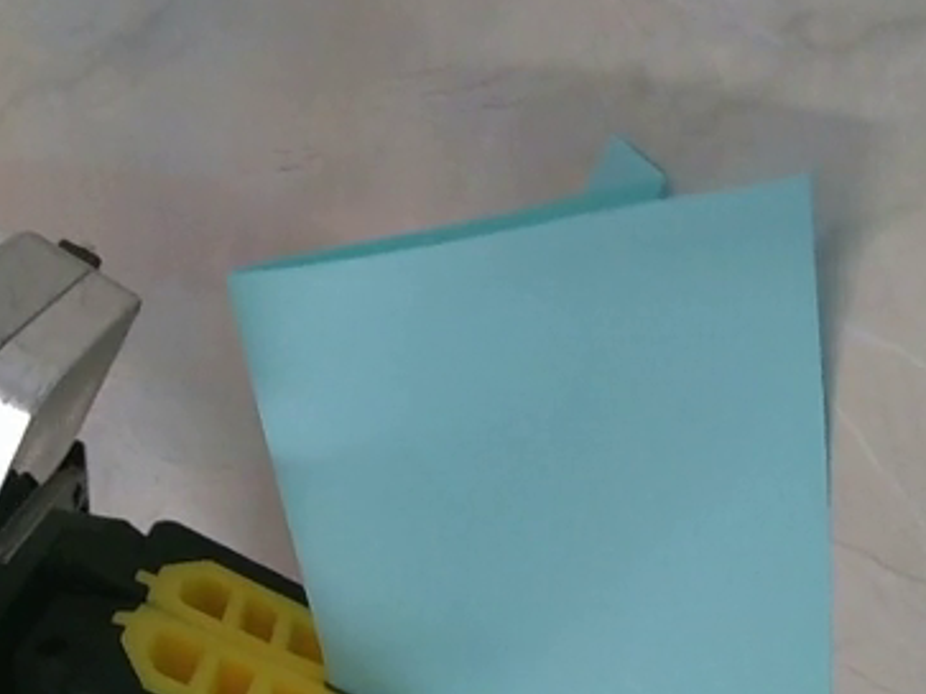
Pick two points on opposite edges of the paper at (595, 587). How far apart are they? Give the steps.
Real size ~ 9.3 cm
Endpoints: (326, 637), (825, 546)
Size in the image = sqrt((825 - 326)**2 + (637 - 546)**2) = 507 px
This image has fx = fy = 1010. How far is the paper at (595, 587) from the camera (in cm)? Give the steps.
Distance = focal length * real size / size in the image = 1010 * 9.3 / 507 = 18.5 cm
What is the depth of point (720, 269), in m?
0.165
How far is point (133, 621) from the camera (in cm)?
19.0
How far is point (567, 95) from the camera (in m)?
0.193
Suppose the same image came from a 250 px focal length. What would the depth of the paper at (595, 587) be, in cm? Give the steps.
Distance = focal length * real size / size in the image = 250 * 9.3 / 507 = 4.6 cm
